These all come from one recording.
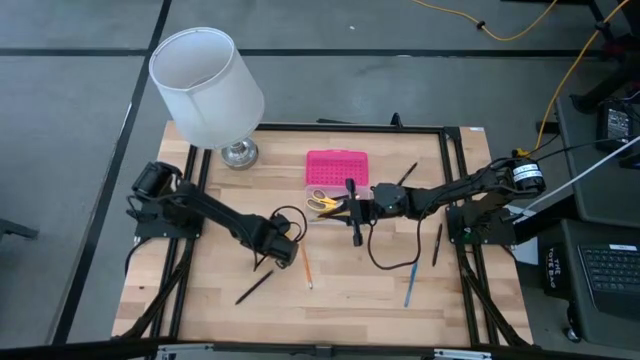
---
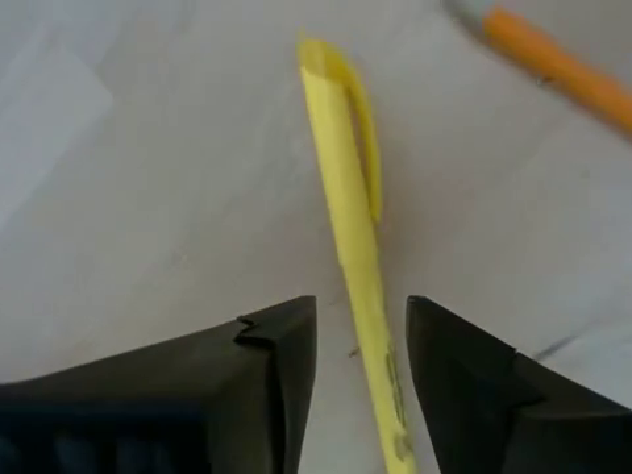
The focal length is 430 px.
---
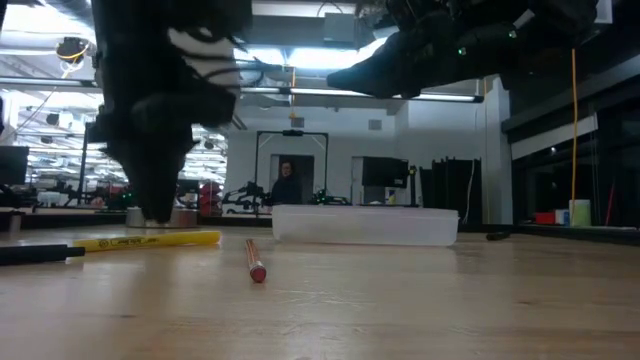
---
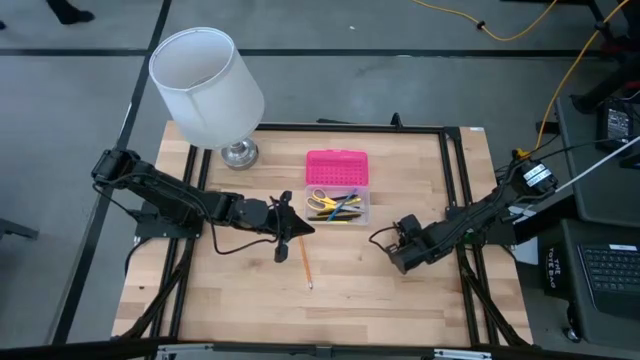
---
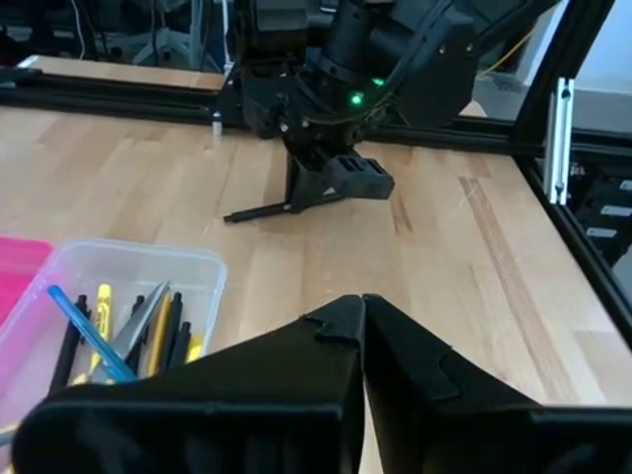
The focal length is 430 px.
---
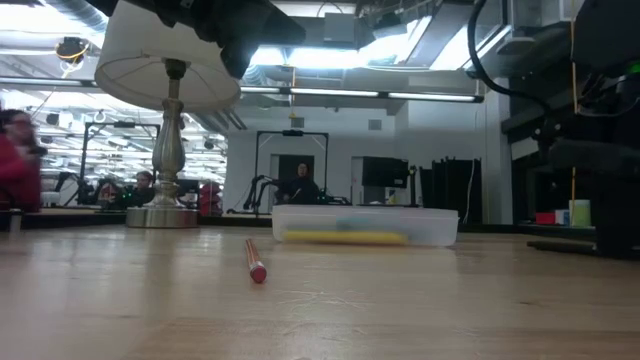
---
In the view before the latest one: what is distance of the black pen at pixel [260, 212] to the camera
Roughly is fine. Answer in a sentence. It's about 432 mm away.
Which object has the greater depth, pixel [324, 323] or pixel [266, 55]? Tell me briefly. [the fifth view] Farther: pixel [266, 55]
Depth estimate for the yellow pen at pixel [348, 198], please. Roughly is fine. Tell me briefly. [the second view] Around 127 mm.
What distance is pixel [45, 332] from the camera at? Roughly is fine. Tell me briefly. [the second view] Somewhere near 142 mm.
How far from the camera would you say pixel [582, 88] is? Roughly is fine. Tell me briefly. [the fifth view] Looks like 3196 mm.
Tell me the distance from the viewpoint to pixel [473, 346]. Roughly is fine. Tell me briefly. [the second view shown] Approximately 76 mm.
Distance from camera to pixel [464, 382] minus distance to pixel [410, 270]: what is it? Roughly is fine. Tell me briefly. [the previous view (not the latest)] About -337 mm.
